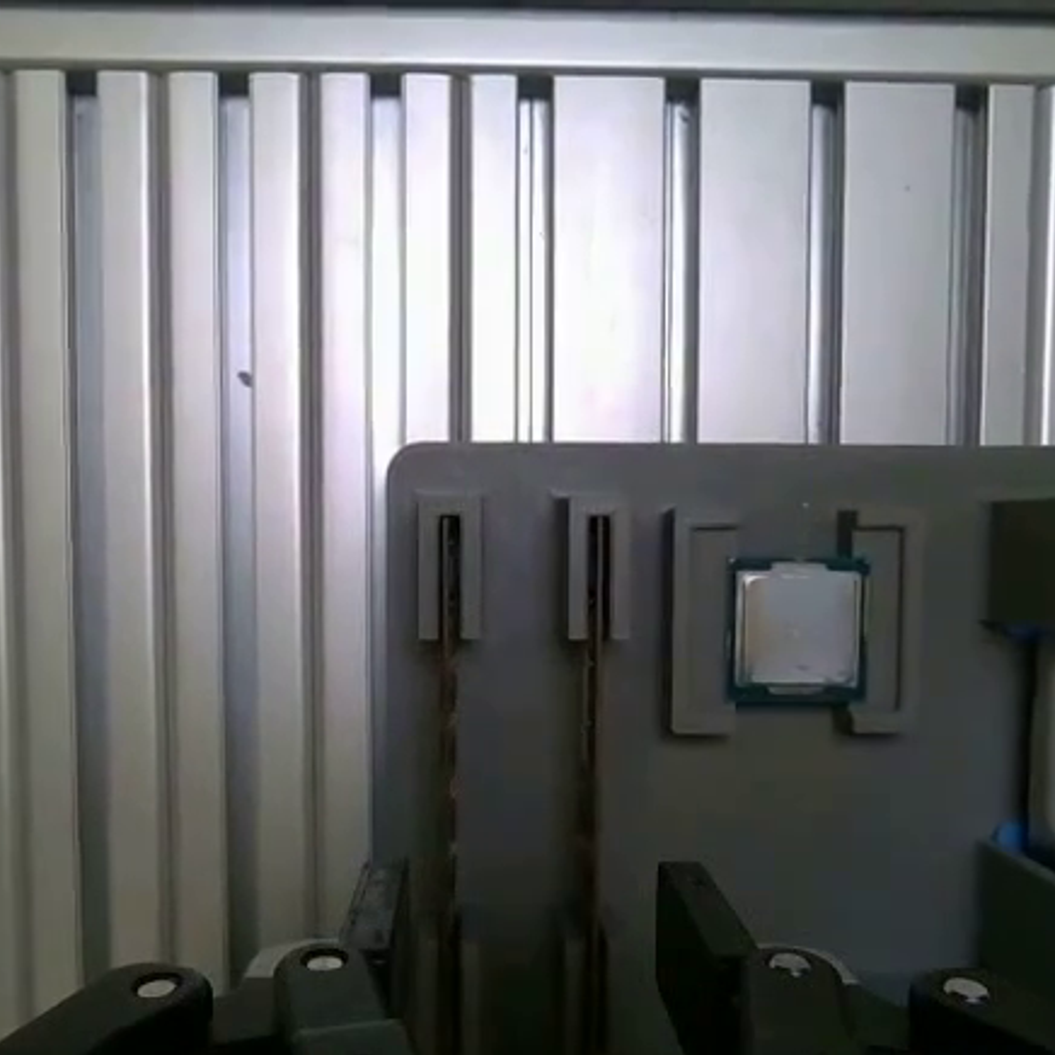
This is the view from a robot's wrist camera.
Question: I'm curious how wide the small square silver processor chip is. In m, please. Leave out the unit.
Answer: 0.033

